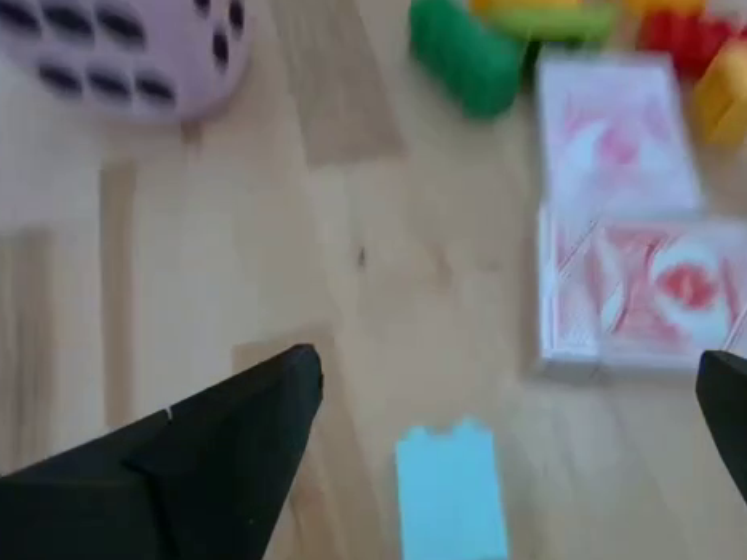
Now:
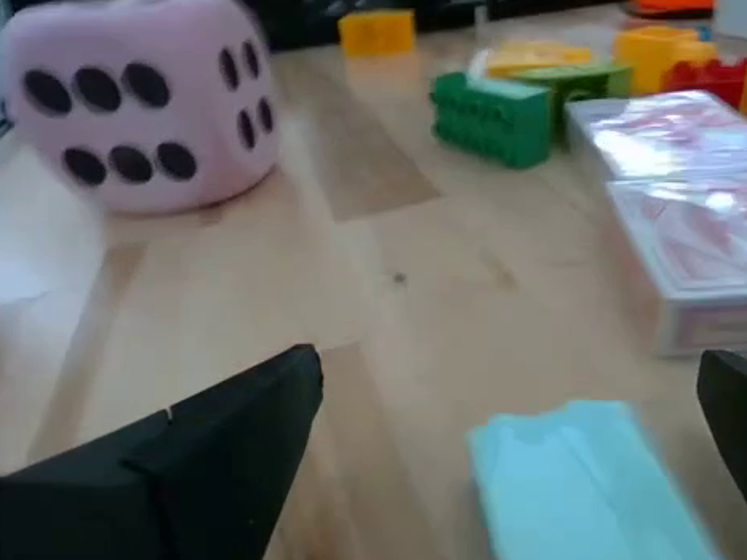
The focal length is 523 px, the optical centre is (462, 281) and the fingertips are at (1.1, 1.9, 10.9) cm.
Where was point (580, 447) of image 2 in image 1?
[462, 471]
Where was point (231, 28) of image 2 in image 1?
out of view
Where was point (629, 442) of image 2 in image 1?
[486, 471]
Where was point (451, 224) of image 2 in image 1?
[410, 191]
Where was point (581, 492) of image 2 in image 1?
[455, 505]
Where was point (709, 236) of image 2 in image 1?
[593, 289]
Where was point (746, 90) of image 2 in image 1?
[705, 78]
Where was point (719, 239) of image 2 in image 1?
[598, 294]
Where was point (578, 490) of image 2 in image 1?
[455, 500]
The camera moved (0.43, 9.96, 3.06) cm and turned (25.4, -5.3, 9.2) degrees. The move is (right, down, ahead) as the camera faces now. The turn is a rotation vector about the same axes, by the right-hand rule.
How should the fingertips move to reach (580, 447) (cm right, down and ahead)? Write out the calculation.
Same point in image 1: (462, 471)
Lens distortion: small
Corrected for the turn = (462, 471) rotated by (-25.4, 5.3, -9.2) degrees = (584, 805)
Parallax in y = 805 - 447 = 358 px
Pixels from centre = 805 - 281 = 524 px
Depth = (focal length × move down - pixels from centre × move ahead) / parallax = (523 × 9.96 - 524 × 3.06) / 358 = (5209.08 - 1603.44) / 358 = 3605.64 / 358 = 10.1 cm
Right of the camera = (x - centre x) × depth / focal length = (580 - 462) × 10.1 / 523 = 2.3 cm
Down from the camera = (y - centre y) × depth / focal length = (447 - 281) × 10.1 / 523 = 3.2 cm
Offset = (right, down, depth) - fingertips = (2.3, 3.2, 10.1) - (1.1, 1.9, 10.9) = (1.2, 1.3, -0.8) cm
Would closing now pinch that exact spot? yes
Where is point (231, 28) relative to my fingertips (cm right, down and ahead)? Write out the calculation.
Same point in image 1: out of view, so can't triangulate
Estimated depth ≈ 23.2 cm
Right of the camera ≈ -10.4 cm
Down from the camera ≈ -11.4 cm
Offset = (right, down, depth) - fingertips = (-10.4, -11.4, 23.2) - (1.1, 1.9, 10.9) = (-11.5, -13.3, 12.3) cm
Would closing now pinch that exact spot? no
